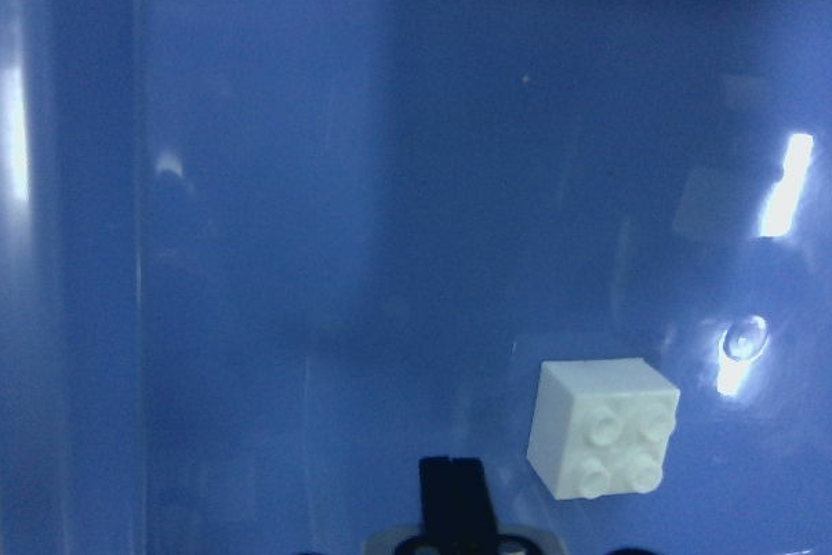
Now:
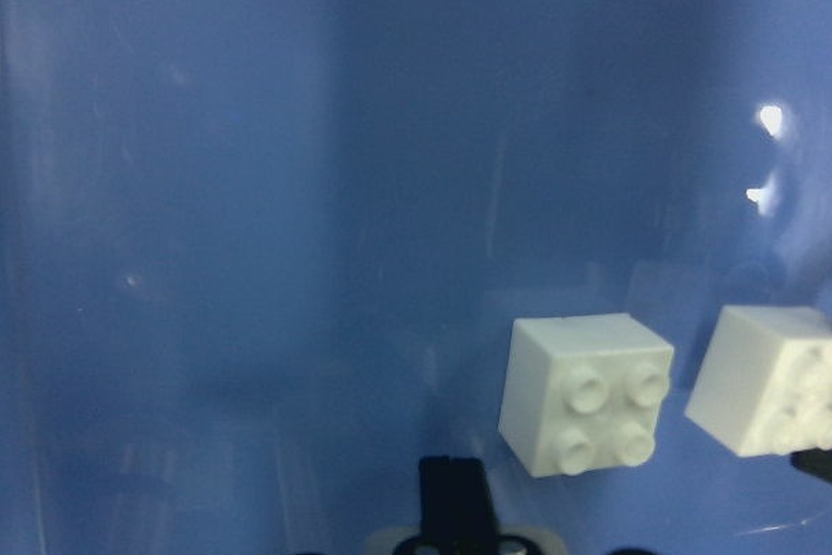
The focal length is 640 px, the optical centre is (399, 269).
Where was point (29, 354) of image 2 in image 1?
[144, 381]
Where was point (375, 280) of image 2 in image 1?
[425, 326]
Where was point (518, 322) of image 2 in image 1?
[545, 364]
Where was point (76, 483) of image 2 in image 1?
[172, 489]
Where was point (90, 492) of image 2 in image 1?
[182, 496]
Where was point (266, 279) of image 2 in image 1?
[335, 324]
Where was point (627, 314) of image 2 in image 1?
[641, 359]
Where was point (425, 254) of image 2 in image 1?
[467, 305]
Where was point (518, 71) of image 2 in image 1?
[549, 156]
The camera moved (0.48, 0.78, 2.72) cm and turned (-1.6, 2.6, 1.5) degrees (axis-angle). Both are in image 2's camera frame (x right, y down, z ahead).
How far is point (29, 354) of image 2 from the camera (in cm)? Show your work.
Same point in image 1: (144, 381)
Lens distortion: small
With the camera's turn undone = (144, 381) rotated by (1.6, -2.6, -1.5) degrees = (114, 372)
Disparity in x = 114 − 29 = 85 px
Pixels from centre = 114 − 399 = -285 px
Depth = (focal length × move right − pixels from centre × move ahead) ÷ disparity = (640 × 0.48 − (-285) × 2.72) ÷ 85 = (307.2 − (-775.2)) ÷ 85 = 1082.4 ÷ 85 = 12.7 cm
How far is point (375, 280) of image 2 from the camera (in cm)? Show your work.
Same point in image 1: (425, 326)
Lens distortion: small
With the camera's turn undone = (425, 326) rotated by (1.6, -2.6, -1.5) degrees = (397, 308)
Disparity in y = 308 − 280 = 28 px
Pixels from centre = 308 − 269 = 39 px
Depth = (focal length × move down − pixels from centre × move ahead) ÷ disparity = (640 × 0.78 − 39 × 2.72) ÷ 28 = (499.2 − 106.08) ÷ 28 = 393.12 ÷ 28 = 14.0 cm
